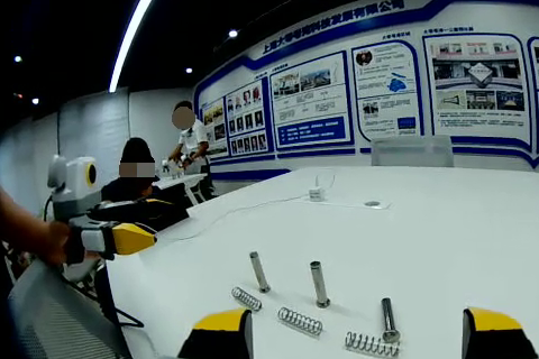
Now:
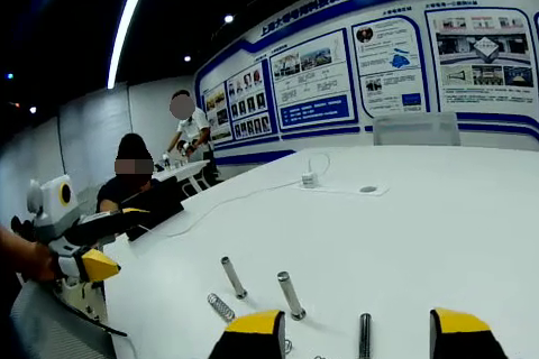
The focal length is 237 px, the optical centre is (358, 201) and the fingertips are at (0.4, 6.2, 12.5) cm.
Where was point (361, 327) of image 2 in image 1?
[383, 309]
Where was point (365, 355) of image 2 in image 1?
[391, 329]
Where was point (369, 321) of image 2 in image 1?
[390, 304]
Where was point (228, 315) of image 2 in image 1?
[254, 306]
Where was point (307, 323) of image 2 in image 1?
[333, 309]
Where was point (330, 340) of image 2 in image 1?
[356, 322]
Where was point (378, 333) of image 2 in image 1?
[399, 315]
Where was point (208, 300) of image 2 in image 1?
[232, 293]
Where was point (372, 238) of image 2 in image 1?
[382, 243]
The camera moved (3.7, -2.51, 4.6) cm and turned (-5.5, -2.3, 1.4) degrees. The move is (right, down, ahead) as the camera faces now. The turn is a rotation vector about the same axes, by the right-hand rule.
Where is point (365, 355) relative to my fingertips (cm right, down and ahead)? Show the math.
Match in image 1: (391, 329)
Lens distortion: too large to triangulate
Estimated depth ≈ 16.3 cm
Right of the camera ≈ 0.5 cm
Down from the camera ≈ 12.4 cm
From the fingertips = (right, down, depth) - fingertips = (0.5, 12.4, 16.3) - (0.4, 6.2, 12.5) = (0.1, 6.2, 3.8) cm
Between the fingers? no
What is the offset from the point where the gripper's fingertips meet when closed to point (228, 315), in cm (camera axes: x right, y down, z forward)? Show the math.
Match in image 1: (254, 306)
Lens distortion: too large to triangulate
Estimated depth ≈ 21.6 cm
Right of the camera ≈ -14.8 cm
Down from the camera ≈ 12.9 cm
From the fingertips = (right, down, depth) - fingertips = (-14.8, 12.9, 21.6) - (0.4, 6.2, 12.5) = (-15.2, 6.7, 9.1) cm
Between the fingers? no
